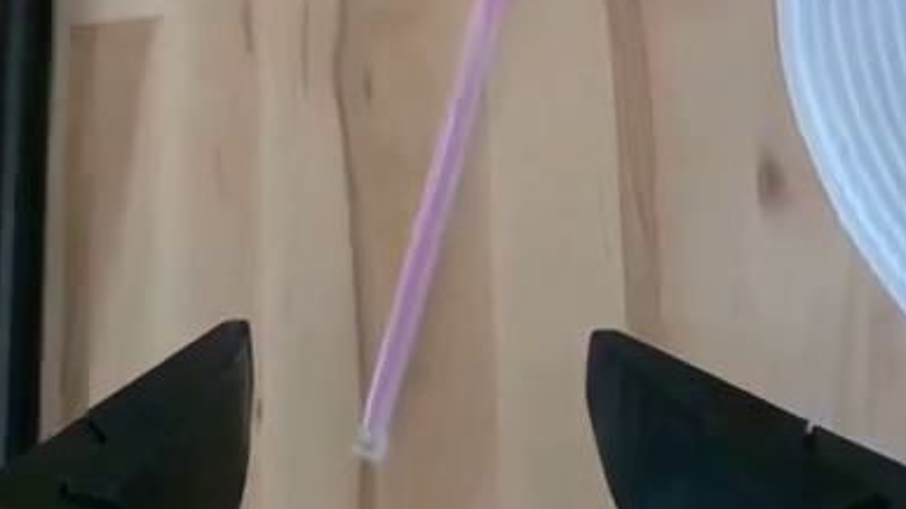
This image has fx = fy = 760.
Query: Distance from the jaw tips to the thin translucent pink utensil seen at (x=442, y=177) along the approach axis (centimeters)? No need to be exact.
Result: 17
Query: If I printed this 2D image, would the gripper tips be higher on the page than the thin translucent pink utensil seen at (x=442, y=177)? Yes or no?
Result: No
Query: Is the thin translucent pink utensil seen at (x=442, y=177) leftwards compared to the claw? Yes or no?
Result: No
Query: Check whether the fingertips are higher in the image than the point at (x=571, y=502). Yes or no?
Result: Yes
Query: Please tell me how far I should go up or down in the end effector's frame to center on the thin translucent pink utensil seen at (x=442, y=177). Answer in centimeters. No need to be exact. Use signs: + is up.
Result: -2
